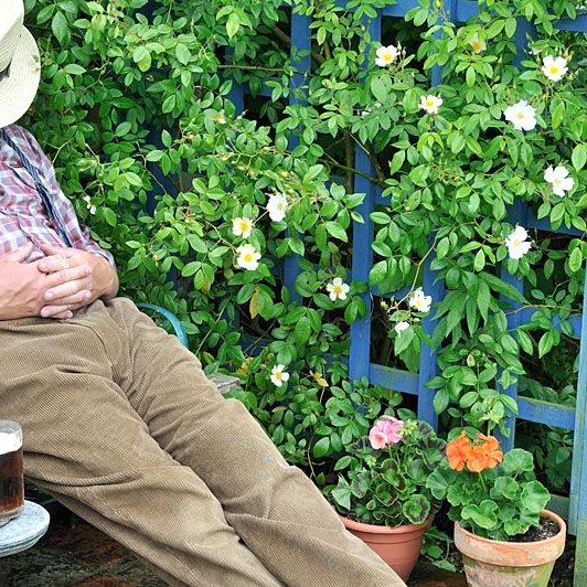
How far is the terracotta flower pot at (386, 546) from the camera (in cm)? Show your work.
Endpoints: (341, 519), (431, 519)
Real span ≈ 23.3 cm
Span in pixels = 431 - 341 = 90 px
Focal length ≈ 2240 px
Distance from the camera = focal length * real span / span in pixels = 2240 * 23.3 / 90 = 579.9 cm
